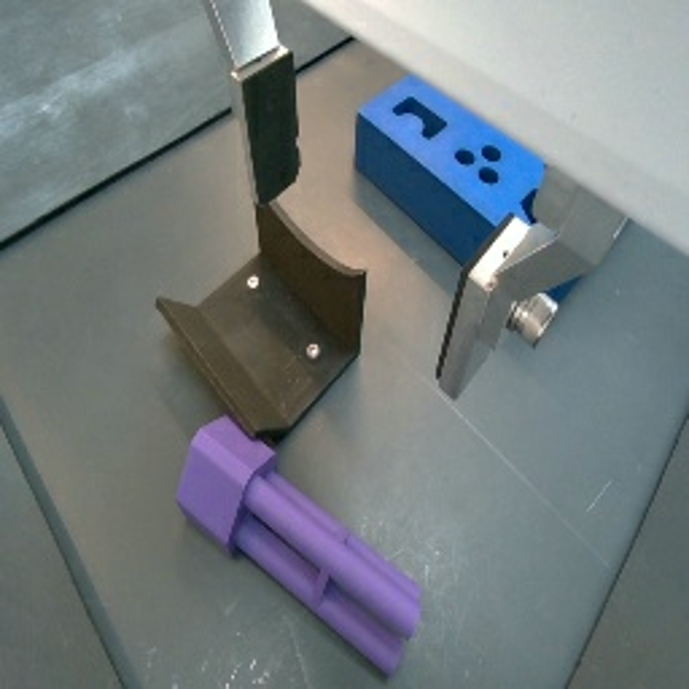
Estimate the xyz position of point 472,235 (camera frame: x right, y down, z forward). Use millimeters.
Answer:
(119, -72, 368)

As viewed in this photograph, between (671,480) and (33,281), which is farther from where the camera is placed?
(33,281)

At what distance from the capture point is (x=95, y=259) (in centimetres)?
38.4

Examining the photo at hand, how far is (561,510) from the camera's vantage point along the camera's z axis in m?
0.290

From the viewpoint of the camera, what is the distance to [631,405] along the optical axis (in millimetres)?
330

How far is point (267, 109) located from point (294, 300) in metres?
0.212

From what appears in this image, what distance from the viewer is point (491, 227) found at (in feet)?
1.142

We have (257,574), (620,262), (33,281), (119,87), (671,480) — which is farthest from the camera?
(119,87)

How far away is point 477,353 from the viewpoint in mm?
123

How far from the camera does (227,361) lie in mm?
316

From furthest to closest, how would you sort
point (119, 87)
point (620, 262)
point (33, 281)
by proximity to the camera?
1. point (119, 87)
2. point (620, 262)
3. point (33, 281)

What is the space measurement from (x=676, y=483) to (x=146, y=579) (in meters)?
0.357

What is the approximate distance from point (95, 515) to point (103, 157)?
0.280m

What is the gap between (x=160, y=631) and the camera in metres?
0.251

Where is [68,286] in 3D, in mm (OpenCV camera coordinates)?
(-237, -38, 369)

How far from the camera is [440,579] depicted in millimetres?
268

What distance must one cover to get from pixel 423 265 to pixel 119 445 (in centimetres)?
27.8

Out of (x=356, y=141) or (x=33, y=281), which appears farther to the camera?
(x=356, y=141)

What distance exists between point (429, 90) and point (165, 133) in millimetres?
283

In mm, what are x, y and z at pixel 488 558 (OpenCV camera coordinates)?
(100, 106, 275)

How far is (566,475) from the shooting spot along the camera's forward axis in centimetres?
30.2

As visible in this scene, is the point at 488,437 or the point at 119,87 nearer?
the point at 488,437

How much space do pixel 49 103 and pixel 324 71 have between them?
309 millimetres
